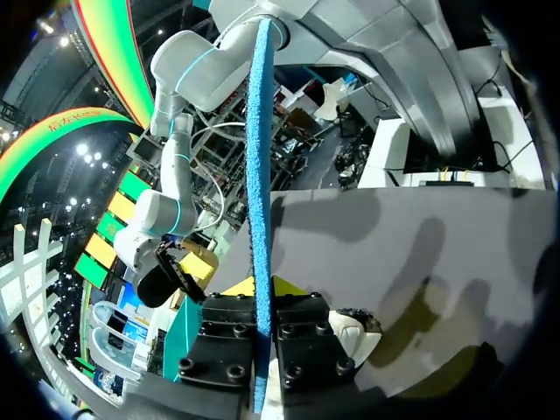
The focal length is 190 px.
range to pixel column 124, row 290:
473.3 cm
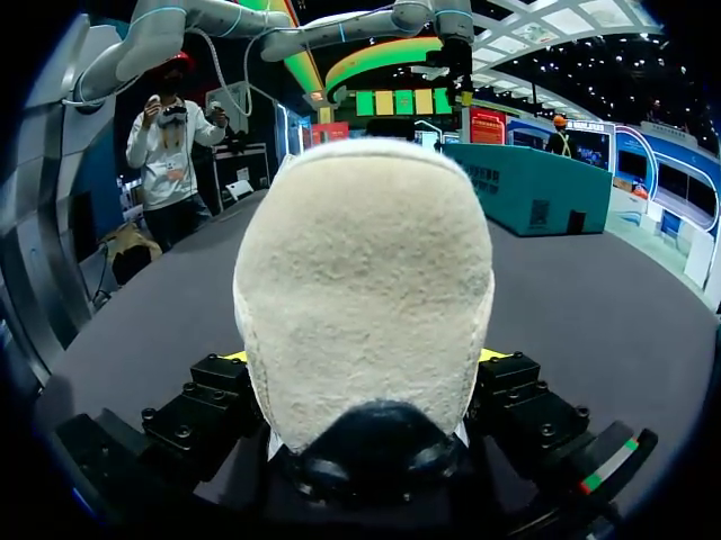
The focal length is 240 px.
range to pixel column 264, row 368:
5.3 cm
